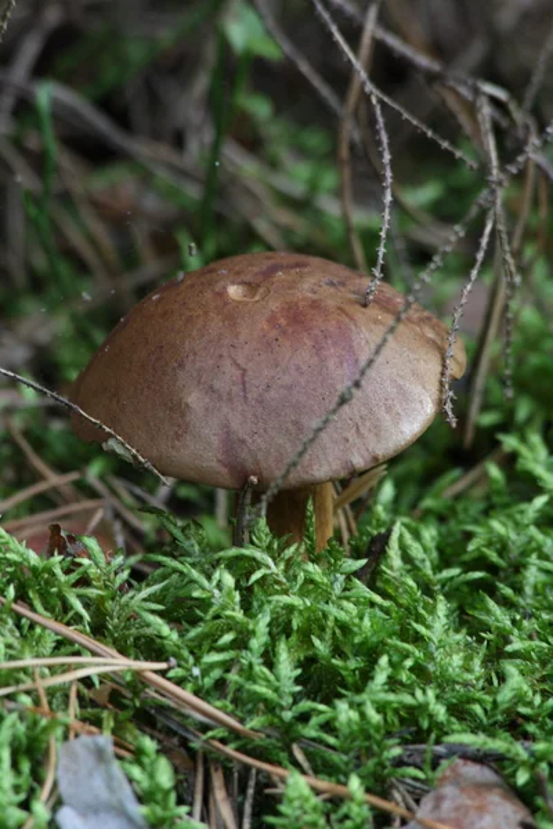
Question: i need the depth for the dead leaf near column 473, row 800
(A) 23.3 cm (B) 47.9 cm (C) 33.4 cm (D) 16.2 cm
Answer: (A)

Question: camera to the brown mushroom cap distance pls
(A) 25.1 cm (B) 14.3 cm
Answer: (A)

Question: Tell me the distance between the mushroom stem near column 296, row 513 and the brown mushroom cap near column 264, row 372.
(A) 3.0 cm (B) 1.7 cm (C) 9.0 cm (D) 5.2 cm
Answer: (D)

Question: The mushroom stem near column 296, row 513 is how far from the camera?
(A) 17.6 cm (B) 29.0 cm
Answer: (B)

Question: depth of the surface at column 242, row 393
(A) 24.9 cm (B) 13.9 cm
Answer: (A)

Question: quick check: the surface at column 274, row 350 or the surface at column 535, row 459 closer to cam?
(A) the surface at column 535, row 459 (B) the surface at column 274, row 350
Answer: (B)

